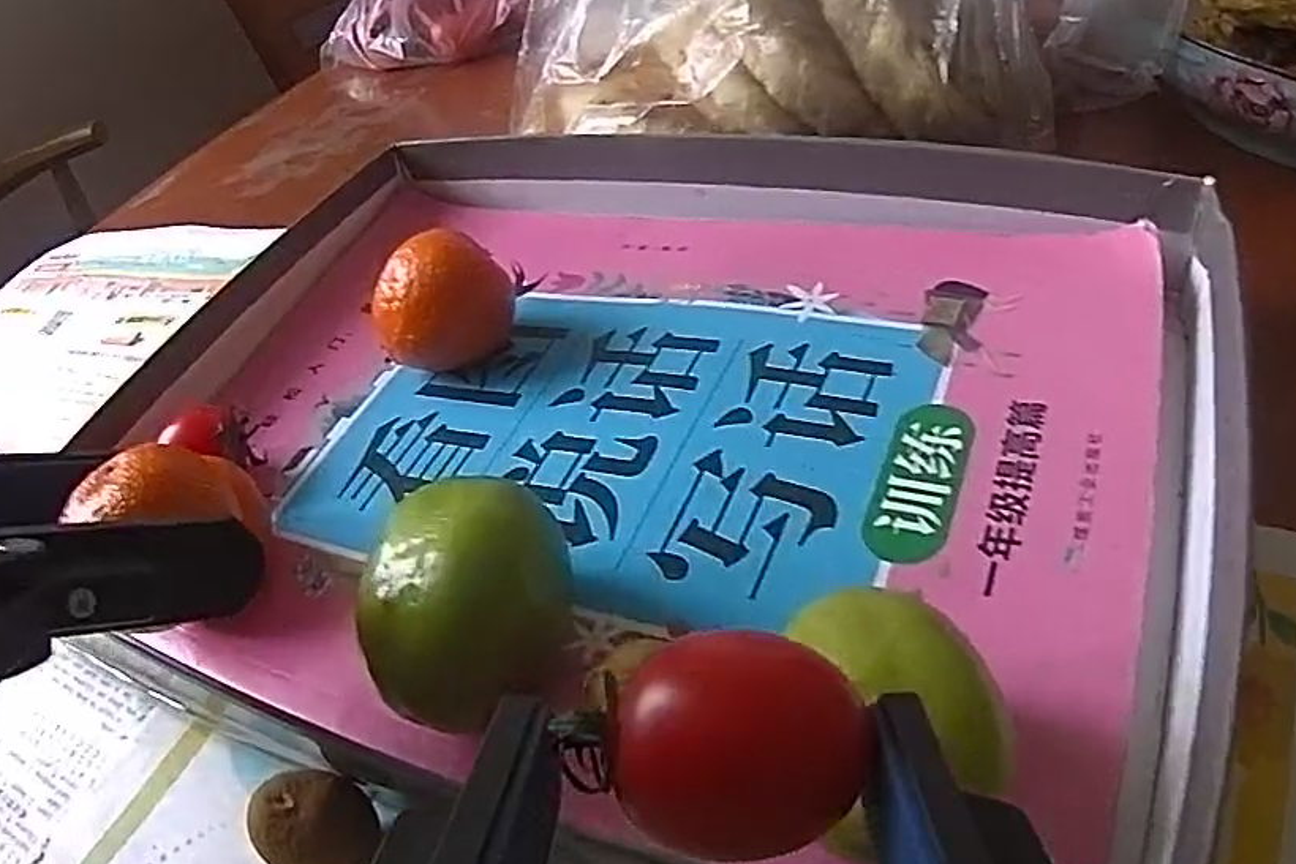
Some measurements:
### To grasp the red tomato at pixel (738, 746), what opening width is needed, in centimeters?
3.1

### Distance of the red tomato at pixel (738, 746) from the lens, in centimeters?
10.4

